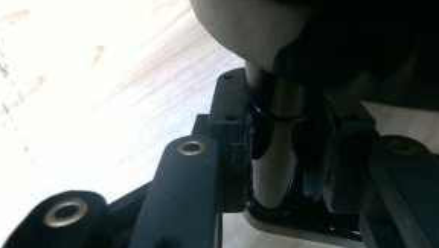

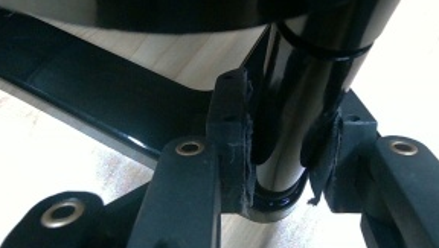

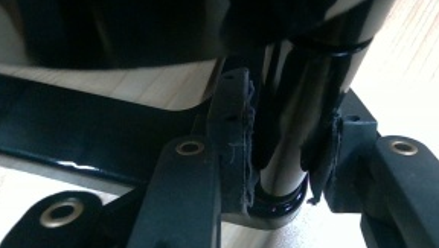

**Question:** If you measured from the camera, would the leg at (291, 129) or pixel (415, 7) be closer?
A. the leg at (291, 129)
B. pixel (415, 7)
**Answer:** A. the leg at (291, 129)

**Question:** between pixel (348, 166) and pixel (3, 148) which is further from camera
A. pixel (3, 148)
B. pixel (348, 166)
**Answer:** A. pixel (3, 148)

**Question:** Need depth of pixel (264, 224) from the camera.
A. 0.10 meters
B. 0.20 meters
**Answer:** A. 0.10 meters

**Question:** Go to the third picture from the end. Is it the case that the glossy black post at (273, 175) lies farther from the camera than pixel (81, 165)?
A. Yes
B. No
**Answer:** B. No

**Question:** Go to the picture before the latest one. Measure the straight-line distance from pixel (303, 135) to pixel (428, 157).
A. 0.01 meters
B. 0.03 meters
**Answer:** B. 0.03 meters

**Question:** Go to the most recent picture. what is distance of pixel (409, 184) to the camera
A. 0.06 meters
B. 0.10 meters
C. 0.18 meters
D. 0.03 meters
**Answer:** A. 0.06 meters

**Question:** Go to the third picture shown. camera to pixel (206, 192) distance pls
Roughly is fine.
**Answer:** 0.06 meters.

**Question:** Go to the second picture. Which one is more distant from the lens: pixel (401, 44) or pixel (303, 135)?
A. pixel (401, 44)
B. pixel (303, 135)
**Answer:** A. pixel (401, 44)

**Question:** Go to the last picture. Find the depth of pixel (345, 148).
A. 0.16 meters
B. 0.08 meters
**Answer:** B. 0.08 meters

